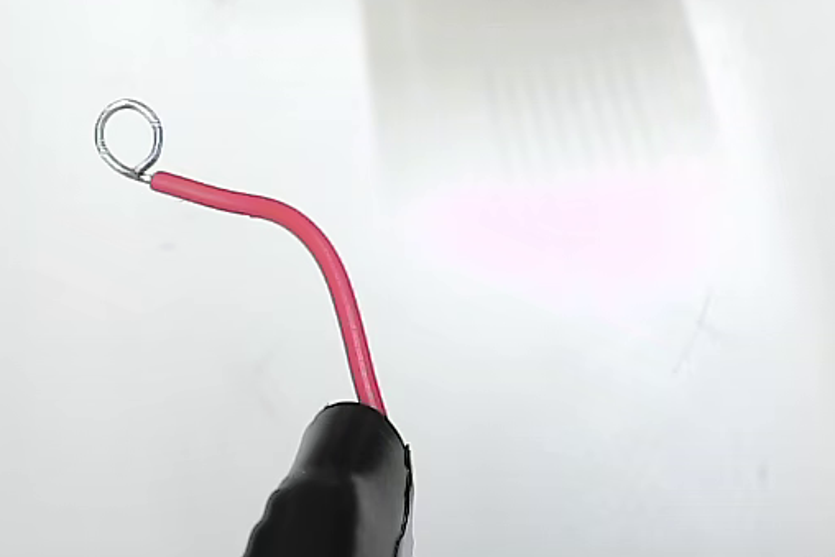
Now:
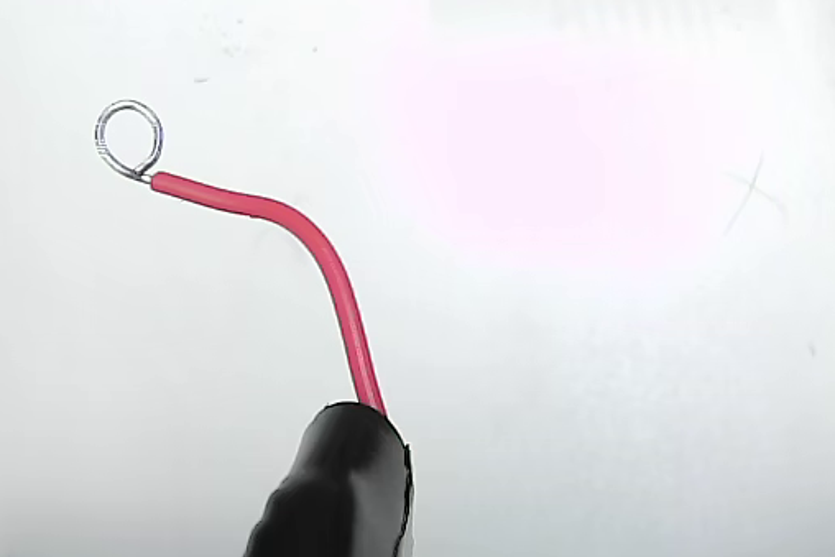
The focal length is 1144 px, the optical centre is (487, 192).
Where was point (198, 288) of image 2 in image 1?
[174, 446]
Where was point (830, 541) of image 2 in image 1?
out of view
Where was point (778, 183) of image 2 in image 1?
[723, 314]
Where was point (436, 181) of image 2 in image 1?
[392, 336]
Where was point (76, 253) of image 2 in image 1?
[59, 415]
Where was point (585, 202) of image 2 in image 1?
[536, 348]
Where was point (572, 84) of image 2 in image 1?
[519, 231]
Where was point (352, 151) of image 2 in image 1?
[311, 310]
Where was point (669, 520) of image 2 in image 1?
out of view
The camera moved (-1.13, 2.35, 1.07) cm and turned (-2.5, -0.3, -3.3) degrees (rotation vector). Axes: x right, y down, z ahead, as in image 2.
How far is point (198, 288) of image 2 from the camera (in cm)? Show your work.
Same point in image 1: (174, 446)
Lens distortion: too large to triangulate
Estimated depth ≈ 24.6 cm
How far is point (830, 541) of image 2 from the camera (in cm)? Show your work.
Same point in image 1: out of view, so can't triangulate
Estimated depth ≈ 22.6 cm
